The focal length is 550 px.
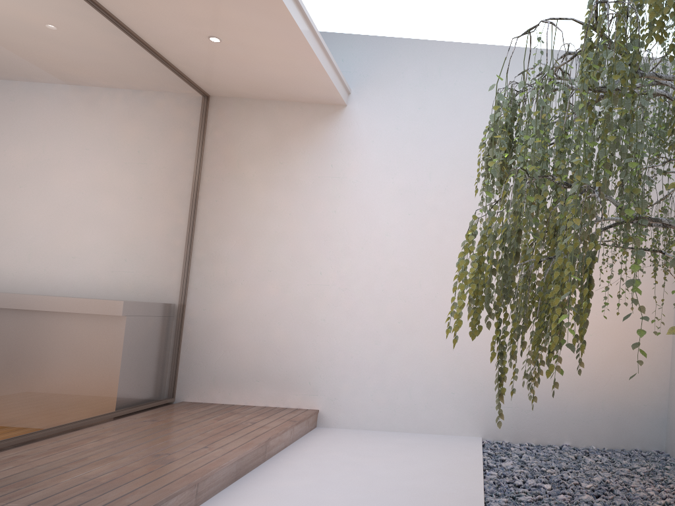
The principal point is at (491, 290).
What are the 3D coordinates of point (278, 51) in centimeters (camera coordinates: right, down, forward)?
(-144, -157, 363)

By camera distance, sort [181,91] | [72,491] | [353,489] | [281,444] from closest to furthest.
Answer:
[72,491] → [353,489] → [281,444] → [181,91]

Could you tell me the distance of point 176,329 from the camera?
4.31 m

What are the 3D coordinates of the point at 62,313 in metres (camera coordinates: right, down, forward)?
(-2.42, 0.13, 3.12)

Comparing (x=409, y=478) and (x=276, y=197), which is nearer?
(x=409, y=478)

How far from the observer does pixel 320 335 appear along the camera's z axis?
442 cm

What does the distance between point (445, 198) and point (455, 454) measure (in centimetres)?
201

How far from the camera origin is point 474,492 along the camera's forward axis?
3.00m

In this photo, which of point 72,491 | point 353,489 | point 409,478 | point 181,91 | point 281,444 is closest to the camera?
point 72,491

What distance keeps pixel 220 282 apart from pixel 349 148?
147 centimetres

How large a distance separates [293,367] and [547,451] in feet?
6.93

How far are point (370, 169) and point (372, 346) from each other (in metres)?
1.44

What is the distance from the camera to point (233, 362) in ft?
14.4

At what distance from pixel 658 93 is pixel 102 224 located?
3272 millimetres

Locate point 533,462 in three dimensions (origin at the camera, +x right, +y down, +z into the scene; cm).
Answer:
(30, 119, 384)

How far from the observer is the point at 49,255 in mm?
2991

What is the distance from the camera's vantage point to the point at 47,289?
9.83 ft

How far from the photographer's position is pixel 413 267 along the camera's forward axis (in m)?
4.47

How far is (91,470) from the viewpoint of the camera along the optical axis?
2.52 metres

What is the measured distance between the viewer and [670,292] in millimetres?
4517

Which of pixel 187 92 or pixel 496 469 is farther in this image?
pixel 187 92

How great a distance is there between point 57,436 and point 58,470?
0.84 meters

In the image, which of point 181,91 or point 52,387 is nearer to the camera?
point 52,387
